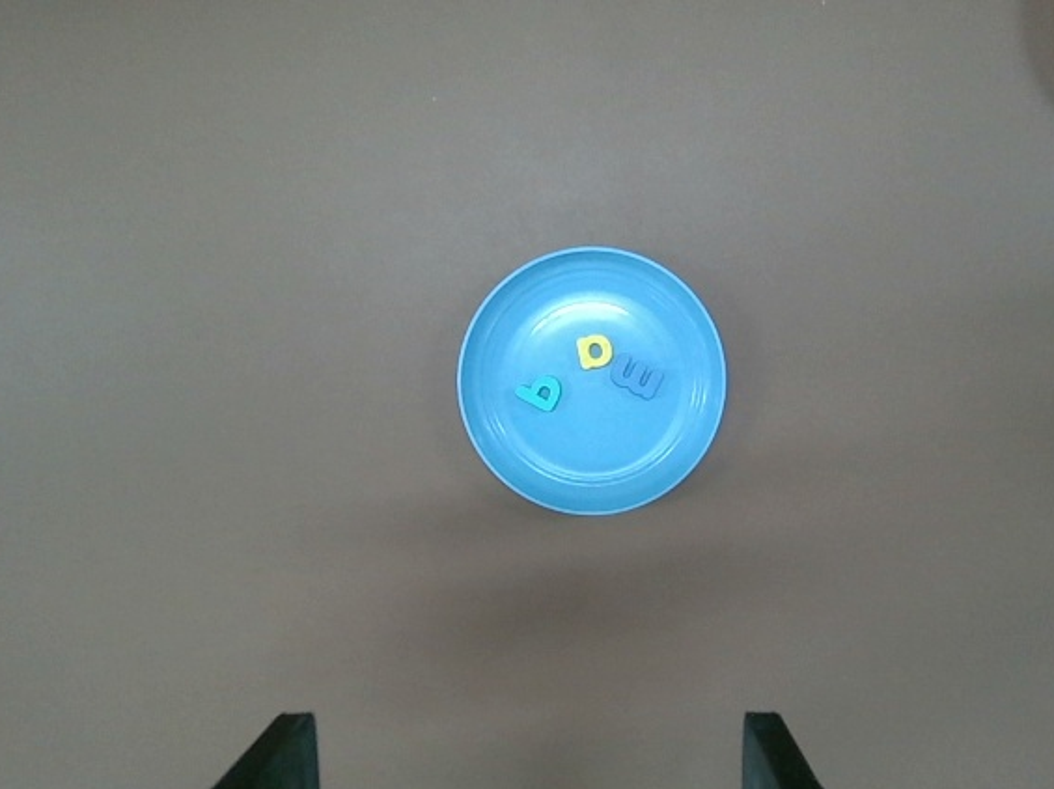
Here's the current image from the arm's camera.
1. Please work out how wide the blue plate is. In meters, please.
Approximately 0.196 m.
